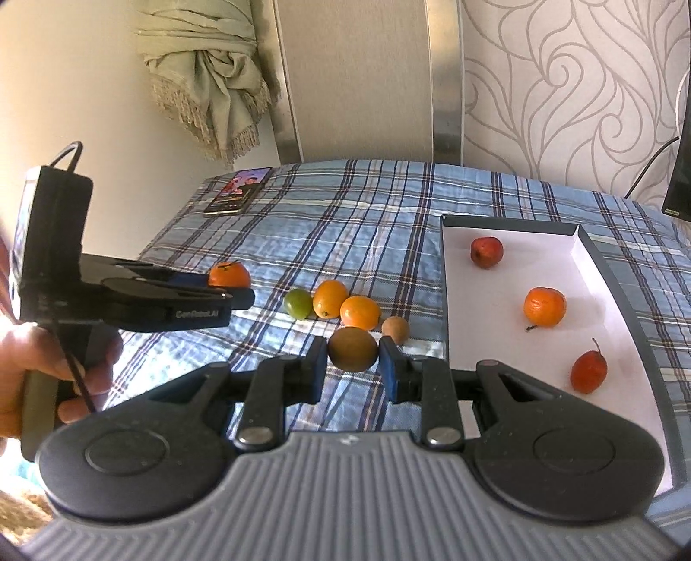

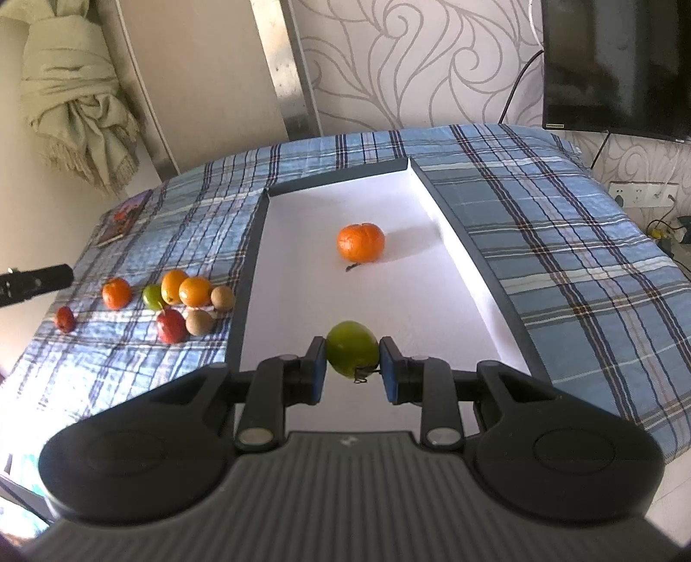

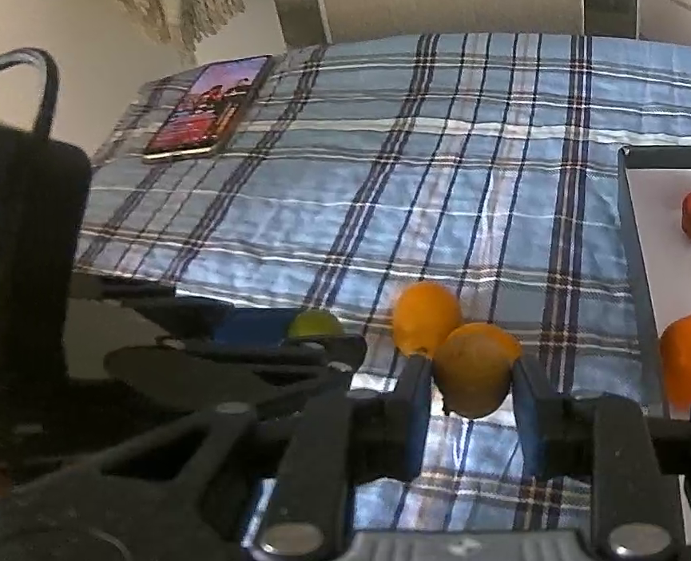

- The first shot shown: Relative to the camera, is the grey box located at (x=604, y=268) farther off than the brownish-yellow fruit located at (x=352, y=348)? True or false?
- True.
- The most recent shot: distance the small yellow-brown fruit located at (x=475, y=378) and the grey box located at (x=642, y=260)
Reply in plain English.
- The distance is about 137mm.
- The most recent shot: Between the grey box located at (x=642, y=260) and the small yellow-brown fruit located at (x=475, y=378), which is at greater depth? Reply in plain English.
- The more distant is the grey box.
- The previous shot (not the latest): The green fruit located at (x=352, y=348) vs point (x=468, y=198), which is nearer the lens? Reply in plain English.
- The green fruit located at (x=352, y=348) is closer to the camera.
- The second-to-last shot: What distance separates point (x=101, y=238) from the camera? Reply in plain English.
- It's about 462mm away.
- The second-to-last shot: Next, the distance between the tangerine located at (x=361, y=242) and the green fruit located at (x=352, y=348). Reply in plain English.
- My estimate is 143mm.
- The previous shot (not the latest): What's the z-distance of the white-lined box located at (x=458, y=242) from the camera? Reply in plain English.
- 246mm from the camera.
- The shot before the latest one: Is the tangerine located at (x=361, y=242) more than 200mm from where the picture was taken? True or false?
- True.
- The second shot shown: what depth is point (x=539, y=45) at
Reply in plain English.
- 452mm or so.
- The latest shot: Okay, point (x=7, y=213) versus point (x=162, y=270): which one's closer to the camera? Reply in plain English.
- The nearer one is point (x=7, y=213).
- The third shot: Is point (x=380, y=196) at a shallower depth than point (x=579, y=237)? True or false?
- False.
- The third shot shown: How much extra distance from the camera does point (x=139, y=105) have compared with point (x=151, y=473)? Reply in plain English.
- My estimate is 505mm.
